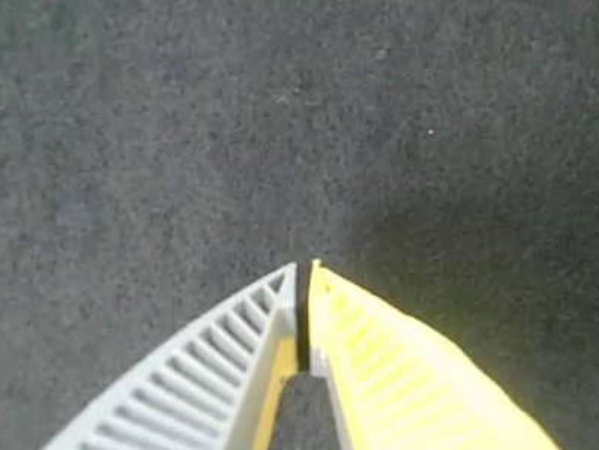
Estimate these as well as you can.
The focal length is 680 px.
By how much does the camera's distance to the spot at column 3, row 369 exceed its distance to the spot at column 374, row 18 in millimeters? 23mm
By how much does the camera's distance to the spot at column 143, row 314 exceed its distance to the spot at column 209, row 444 in millimeters? 60mm
What depth would a depth sensor at the camera report for the spot at column 445, row 182 in millimeters? 133mm
How far does the camera sit from the spot at column 593, row 411 in millimeters? 136mm
The spot at column 56, row 305 — depth in millimeters? 149mm
How far is the spot at column 593, row 411 away from the spot at column 56, row 305 in millimeters? 112mm
